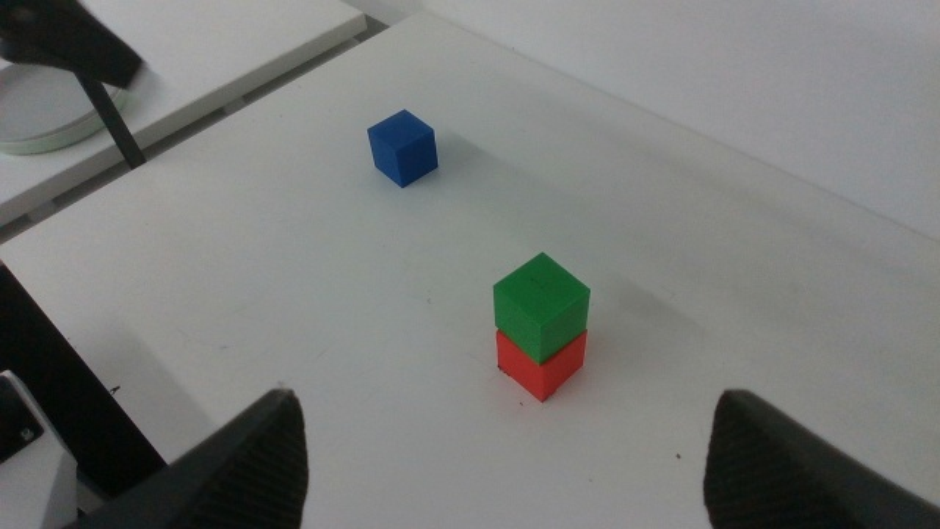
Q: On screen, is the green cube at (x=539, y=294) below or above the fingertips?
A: above
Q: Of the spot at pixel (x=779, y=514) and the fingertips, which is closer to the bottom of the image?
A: the spot at pixel (x=779, y=514)
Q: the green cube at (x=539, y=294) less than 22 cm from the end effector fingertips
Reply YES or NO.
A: NO
